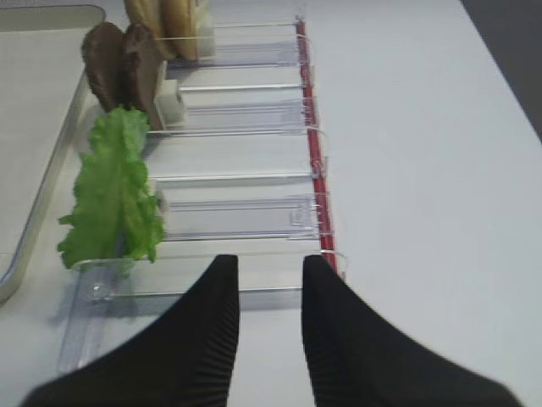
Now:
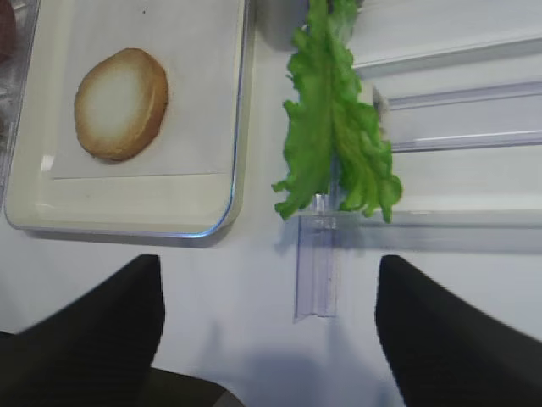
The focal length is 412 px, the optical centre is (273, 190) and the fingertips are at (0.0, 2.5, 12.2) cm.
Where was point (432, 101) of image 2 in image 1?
[202, 206]
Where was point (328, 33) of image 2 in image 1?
[122, 128]
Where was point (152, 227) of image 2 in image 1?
out of view
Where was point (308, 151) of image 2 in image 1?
[95, 199]
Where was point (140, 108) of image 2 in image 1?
out of view
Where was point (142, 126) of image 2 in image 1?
out of view
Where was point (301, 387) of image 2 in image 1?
out of view
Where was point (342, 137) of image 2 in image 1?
[126, 210]
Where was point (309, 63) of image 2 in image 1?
[105, 136]
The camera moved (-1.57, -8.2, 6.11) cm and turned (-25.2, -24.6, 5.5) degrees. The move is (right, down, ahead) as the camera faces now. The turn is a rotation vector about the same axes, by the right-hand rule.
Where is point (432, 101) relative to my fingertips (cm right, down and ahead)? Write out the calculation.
Match in image 1: (202, 206)
Lens distortion: small
Without the rotation = (202, 206) rotated by (25.2, 24.6, -5.5) degrees = (379, 9)
Disparity in y = 9 - 101 = -92 px
Pixels from centre = 9 - 190 = -181 px
Depth = (focal length · move down - pixels from centre · move ahead) / disparity = (412 · (-8.2) - (-181) · 6.11) / (-92) = (-3378.4 - (-1105.91)) / (-92) = -2272.49 / (-92) = 24.7 cm
Right of the camera = (x - centre x) · depth / focal length = (432 - 273) · 24.7 / 412 = 9.5 cm
Down from the camera = (y - centre y) · depth / focal length = (101 - 190) · 24.7 / 412 = -5.3 cm
From the fingertips = (right, down, depth) - fingertips = (9.5, -5.3, 24.7) - (0.0, 2.5, 12.2) = (9.5, -7.8, 12.5) cm
If I closed now, would that point be between the fingertips? no
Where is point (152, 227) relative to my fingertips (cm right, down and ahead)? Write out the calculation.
Match in image 1: out of view, so can't triangulate
Estimated depth ≈ 31.7 cm
Right of the camera = (x - centre x) · depth / focal length = (152 - 273) · 31.7 / 412 = -9.3 cm
Down from the camera = (y - centre y) · depth / focal length = (227 - 190) · 31.7 / 412 = 2.8 cm
From the fingertips = (right, down, depth) - fingertips = (-9.3, 2.8, 31.7) - (0.0, 2.5, 12.2) = (-9.3, 0.3, 19.5) cm
If I closed now, would that point be between the fingertips? no
